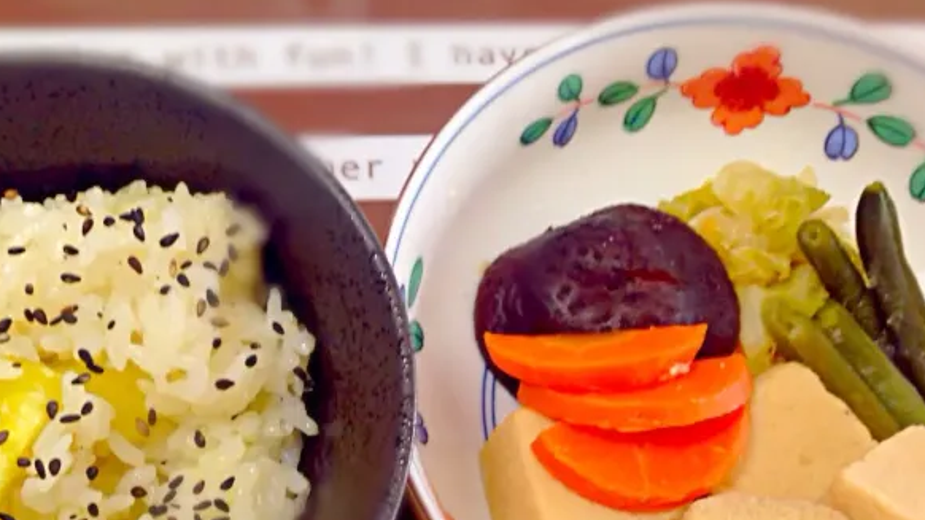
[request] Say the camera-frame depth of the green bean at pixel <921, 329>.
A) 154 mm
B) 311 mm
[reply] B
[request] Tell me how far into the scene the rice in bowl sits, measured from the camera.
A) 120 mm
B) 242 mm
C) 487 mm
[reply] B
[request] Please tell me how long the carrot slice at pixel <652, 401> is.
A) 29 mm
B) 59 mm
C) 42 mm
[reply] C
